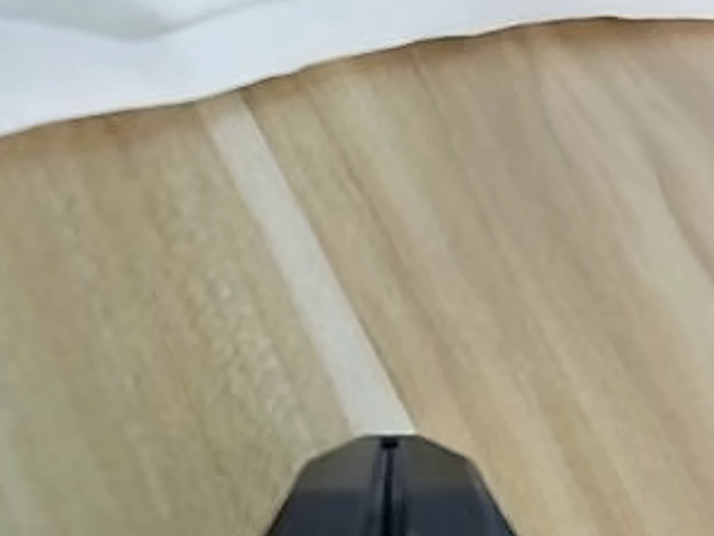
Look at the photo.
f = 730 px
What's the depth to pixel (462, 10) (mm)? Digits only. 163
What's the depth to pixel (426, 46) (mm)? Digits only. 158
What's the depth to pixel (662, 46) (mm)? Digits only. 190
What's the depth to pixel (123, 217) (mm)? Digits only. 114
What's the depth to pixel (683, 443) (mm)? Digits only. 133
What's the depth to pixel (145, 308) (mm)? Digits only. 108
